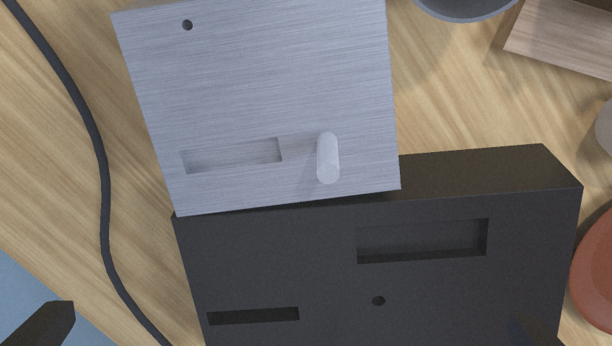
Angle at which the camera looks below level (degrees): 62
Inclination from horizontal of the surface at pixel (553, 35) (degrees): 0
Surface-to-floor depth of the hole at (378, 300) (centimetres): 0.5
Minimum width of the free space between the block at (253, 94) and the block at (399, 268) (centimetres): 0.9
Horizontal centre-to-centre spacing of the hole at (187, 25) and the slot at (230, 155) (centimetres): 6.0
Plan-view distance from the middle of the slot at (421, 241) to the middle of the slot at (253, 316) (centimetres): 10.8
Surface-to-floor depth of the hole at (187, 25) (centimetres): 0.8
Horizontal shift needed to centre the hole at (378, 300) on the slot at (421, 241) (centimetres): 4.6
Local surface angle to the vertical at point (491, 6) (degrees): 0
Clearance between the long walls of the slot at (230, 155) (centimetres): 1.2
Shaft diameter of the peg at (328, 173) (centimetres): 0.9
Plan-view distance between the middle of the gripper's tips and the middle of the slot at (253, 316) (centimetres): 12.4
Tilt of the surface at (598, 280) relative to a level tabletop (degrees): 0
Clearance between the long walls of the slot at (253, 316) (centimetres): 1.1
